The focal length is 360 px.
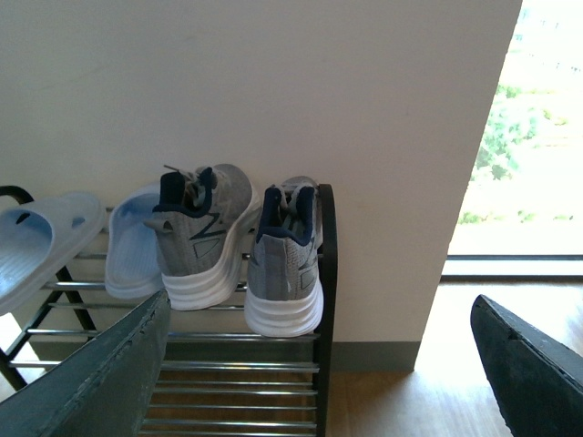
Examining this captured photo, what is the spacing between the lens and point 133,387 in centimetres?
8.0

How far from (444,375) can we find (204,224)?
2.554 ft

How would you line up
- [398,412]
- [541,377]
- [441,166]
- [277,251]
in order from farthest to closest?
[398,412] → [441,166] → [277,251] → [541,377]

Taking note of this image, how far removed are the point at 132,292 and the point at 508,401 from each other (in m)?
0.416

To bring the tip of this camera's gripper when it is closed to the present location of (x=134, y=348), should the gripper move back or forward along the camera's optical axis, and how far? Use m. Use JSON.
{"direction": "back", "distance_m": 0.022}

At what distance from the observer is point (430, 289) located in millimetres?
790

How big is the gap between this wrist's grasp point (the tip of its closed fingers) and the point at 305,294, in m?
0.282

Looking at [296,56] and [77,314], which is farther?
[77,314]

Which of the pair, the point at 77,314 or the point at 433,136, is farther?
the point at 77,314

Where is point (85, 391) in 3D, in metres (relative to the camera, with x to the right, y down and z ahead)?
(-0.037, 0.030, 0.064)

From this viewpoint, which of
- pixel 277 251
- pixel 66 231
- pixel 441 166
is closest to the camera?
pixel 277 251

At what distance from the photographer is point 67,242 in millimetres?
468

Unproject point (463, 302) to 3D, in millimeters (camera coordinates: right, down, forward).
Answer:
(499, 232, 1049)

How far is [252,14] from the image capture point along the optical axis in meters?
0.480

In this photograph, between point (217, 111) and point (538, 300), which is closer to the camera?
point (217, 111)

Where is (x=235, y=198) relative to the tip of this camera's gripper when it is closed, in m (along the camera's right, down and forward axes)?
(-0.079, -0.054, 0.360)

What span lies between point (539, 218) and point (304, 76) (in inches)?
43.80

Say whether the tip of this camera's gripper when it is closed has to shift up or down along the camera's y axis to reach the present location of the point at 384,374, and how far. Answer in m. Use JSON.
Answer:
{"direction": "down", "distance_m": 0.353}

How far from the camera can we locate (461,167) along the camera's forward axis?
593 millimetres

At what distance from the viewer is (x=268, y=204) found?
423mm

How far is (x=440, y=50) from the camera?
1.652ft

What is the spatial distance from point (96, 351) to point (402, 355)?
0.933 meters

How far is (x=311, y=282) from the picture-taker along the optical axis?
38.1cm

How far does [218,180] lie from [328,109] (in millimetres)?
211

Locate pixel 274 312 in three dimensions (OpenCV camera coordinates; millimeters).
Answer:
(-17, 93, 374)

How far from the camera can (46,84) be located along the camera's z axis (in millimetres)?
525

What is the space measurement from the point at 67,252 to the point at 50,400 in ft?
1.561
